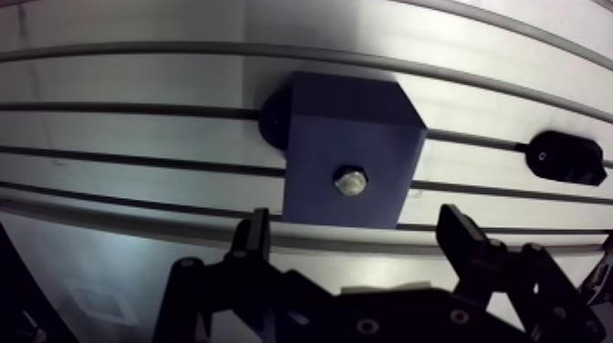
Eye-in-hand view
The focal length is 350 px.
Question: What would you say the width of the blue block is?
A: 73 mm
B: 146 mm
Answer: A

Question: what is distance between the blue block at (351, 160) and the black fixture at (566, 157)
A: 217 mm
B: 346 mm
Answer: A

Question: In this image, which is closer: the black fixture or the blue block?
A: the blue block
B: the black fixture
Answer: A

